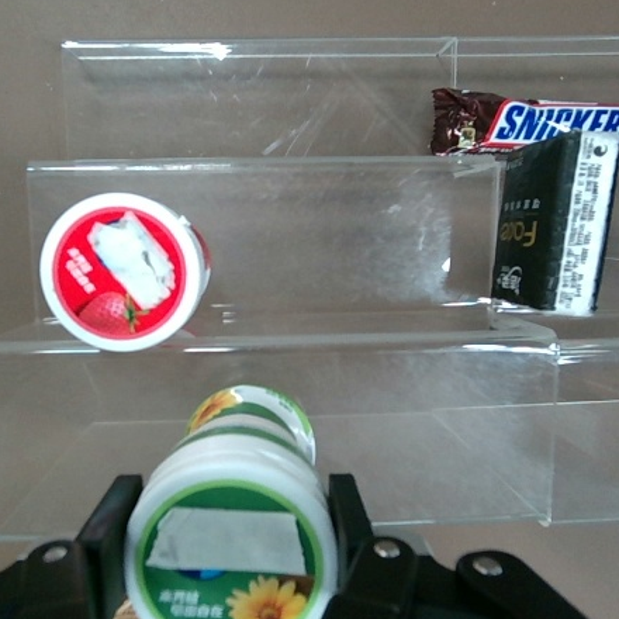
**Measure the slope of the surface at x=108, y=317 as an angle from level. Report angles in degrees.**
3

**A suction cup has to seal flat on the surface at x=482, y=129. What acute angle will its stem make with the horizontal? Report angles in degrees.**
73

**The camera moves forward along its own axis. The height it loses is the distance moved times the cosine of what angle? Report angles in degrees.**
9

